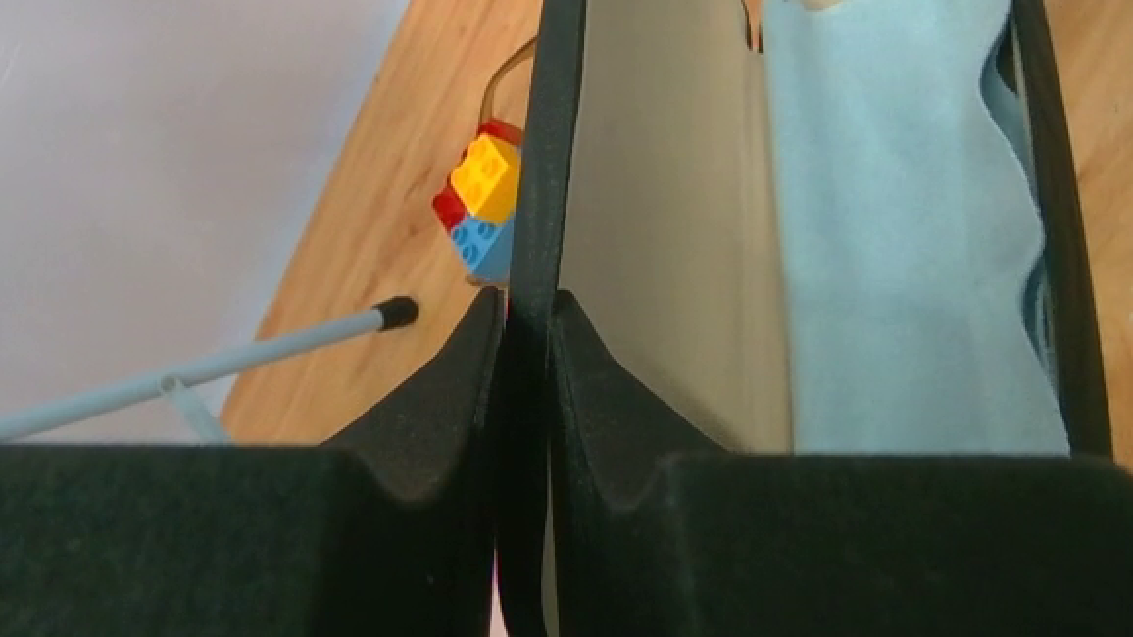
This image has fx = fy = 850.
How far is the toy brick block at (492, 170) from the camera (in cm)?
42.5
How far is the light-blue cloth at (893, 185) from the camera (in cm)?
15.6
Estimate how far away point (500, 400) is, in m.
0.105
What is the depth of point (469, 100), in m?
0.561
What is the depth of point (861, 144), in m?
0.170
